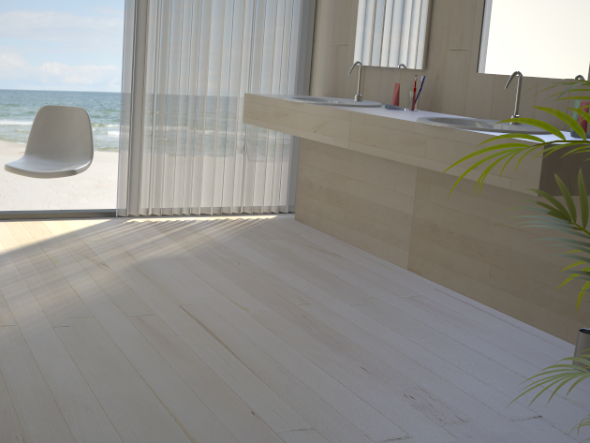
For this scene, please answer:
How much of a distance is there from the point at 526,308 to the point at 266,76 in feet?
7.42

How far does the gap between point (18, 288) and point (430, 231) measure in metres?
1.90

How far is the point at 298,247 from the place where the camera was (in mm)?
4451

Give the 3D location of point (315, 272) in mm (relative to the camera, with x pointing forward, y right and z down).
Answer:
(3978, 93, 239)

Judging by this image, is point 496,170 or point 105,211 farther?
point 105,211

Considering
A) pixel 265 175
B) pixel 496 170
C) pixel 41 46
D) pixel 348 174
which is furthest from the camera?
pixel 41 46

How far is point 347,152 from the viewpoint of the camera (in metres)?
4.61

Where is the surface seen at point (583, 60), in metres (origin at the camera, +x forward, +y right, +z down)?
(3.31, 1.13, -0.63)

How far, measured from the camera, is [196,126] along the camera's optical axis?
4.89 m

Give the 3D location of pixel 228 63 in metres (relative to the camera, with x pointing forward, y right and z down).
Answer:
(4.84, -0.39, -0.93)

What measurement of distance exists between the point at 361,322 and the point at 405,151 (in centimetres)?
73

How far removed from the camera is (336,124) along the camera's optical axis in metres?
3.94

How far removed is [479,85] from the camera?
3.84 m

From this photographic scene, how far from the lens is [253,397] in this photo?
249 centimetres

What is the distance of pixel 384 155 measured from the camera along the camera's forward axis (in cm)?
359

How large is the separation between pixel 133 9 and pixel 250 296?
6.35 feet

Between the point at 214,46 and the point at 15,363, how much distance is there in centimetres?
271

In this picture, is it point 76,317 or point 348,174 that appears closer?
point 76,317

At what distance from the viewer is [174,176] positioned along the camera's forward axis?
15.8 ft

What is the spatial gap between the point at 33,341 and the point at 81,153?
170 cm

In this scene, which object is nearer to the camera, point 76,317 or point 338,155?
point 76,317

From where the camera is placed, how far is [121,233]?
4.44m

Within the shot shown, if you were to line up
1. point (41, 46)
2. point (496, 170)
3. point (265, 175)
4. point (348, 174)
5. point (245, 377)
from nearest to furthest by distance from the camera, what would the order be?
1. point (245, 377)
2. point (496, 170)
3. point (348, 174)
4. point (265, 175)
5. point (41, 46)
